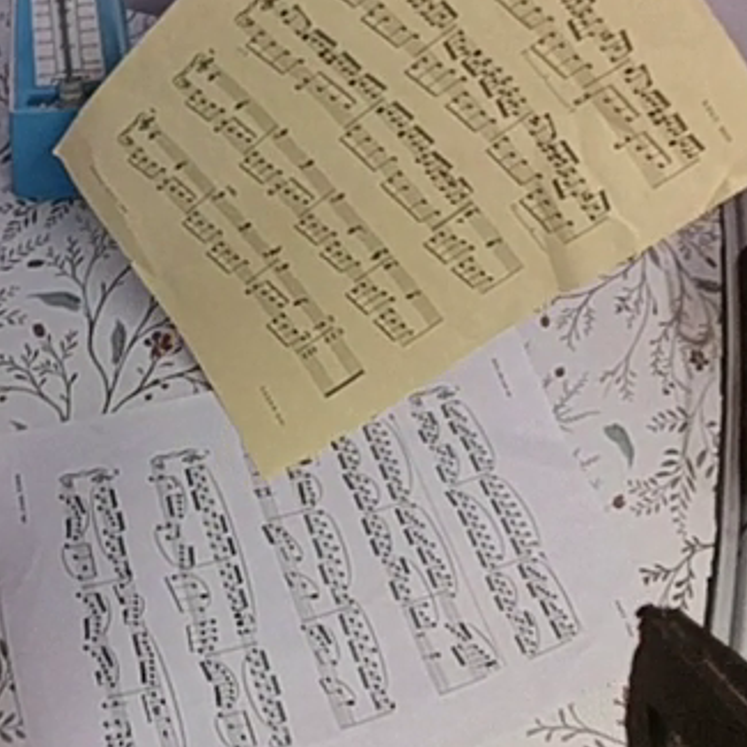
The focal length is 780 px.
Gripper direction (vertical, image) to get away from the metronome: down.
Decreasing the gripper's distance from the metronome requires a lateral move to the left.
